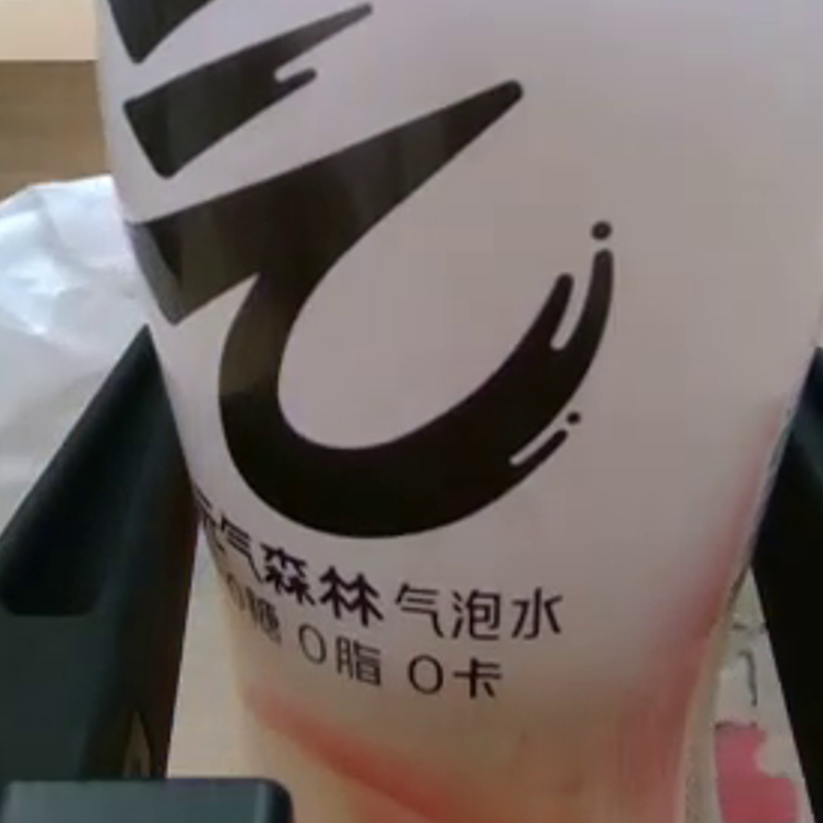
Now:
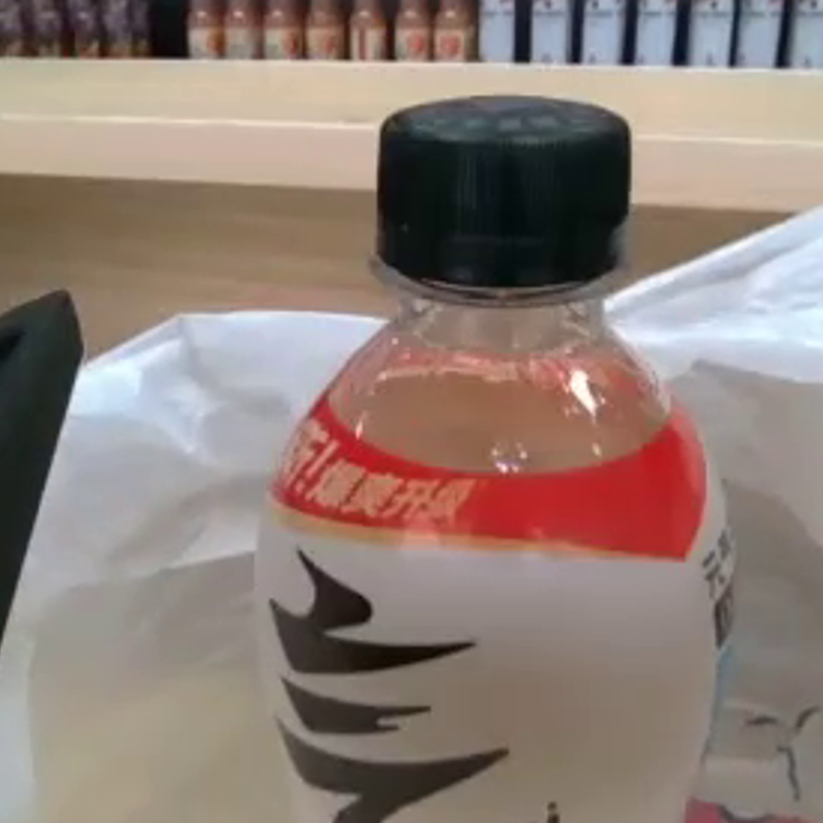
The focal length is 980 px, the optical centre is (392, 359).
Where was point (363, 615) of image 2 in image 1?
moved
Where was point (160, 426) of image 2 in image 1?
[2, 305]
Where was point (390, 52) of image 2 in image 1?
out of view
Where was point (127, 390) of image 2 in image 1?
out of view
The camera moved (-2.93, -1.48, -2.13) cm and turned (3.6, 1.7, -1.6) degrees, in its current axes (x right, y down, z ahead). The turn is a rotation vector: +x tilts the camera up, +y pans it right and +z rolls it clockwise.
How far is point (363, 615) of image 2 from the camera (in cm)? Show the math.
Match in image 1: it moved, so can't triangulate
Depth by eye ~ 11.3 cm
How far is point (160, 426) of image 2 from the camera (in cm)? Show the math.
Match in image 1: (2, 305)
Lens distortion: small
Corrected for the turn = (2, 305) rotated by (-3.6, -1.7, 1.6) degrees = (-31, 355)
Parallax in x = -31 - 160 = -191 px
Pixels from centre = -31 - 392 = -423 px
Depth = (focal length * move right - pixels from centre * move ahead) / parallax = (980 * (-2.93) - (-423) * (-2.13)) / (-191) = (-2871.4 - 900.99) / (-191) = -3772.39 / (-191) = 19.8 cm
